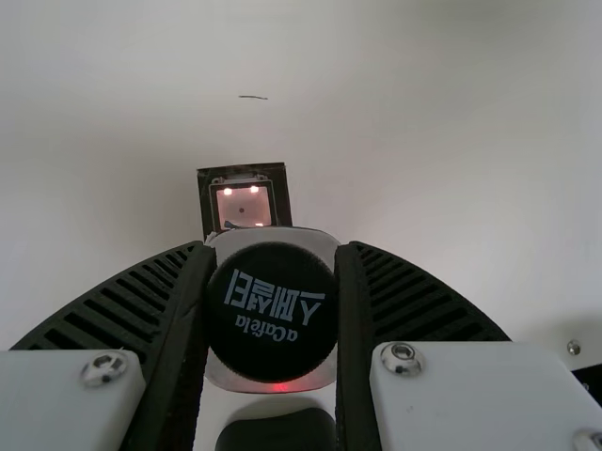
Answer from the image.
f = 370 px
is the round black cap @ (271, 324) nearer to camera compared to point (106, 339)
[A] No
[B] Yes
[A] No
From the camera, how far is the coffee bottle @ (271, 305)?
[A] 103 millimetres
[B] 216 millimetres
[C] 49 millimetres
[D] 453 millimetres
[A] 103 millimetres
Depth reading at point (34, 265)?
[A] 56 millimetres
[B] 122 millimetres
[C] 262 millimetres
[C] 262 millimetres
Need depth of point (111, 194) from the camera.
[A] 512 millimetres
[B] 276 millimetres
[B] 276 millimetres
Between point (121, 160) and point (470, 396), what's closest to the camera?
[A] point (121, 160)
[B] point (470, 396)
[B] point (470, 396)
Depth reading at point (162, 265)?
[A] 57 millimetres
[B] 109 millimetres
[B] 109 millimetres
